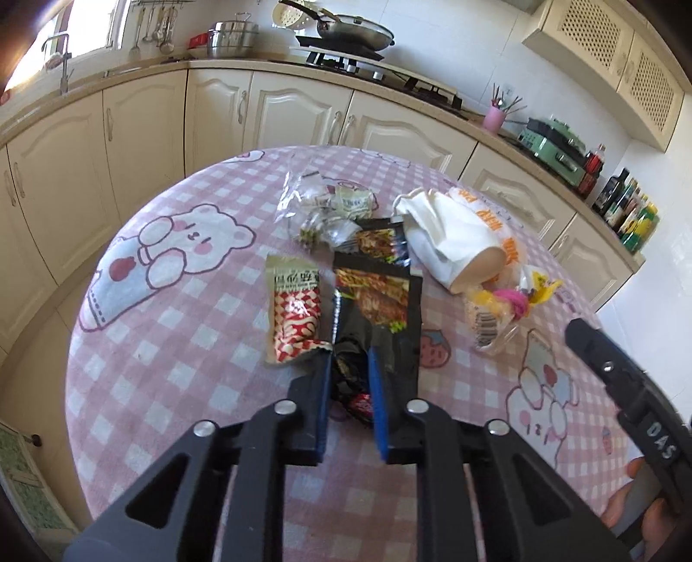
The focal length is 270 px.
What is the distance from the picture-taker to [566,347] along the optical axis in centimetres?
19.9

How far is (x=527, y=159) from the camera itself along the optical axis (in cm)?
58.4

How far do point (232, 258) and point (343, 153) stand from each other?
240 mm

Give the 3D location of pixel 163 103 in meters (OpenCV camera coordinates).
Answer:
(-0.789, -0.793, 0.715)

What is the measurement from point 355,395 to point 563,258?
97.4 centimetres

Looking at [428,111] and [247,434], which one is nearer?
[247,434]

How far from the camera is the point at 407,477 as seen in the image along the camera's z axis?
101mm

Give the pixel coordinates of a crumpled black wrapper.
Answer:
[350, 368]

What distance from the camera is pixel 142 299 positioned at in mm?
120

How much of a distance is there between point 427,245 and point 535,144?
91.8 cm

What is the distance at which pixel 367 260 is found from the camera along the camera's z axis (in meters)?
0.148

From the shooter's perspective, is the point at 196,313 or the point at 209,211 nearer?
the point at 196,313

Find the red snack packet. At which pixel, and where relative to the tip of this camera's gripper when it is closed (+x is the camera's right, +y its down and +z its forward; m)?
(294, 316), offset (-0.028, -0.020, 0.006)

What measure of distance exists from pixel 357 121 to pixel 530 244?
65.0 cm

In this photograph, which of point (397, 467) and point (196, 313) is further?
point (196, 313)

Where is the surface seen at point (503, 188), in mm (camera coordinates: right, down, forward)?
(474, -308, 676)

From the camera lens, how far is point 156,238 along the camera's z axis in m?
0.150

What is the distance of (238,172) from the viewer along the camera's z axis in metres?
0.231

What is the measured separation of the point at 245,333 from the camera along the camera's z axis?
0.424ft

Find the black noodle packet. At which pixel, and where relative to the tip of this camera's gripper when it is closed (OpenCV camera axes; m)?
(381, 303), offset (0.017, -0.027, 0.006)
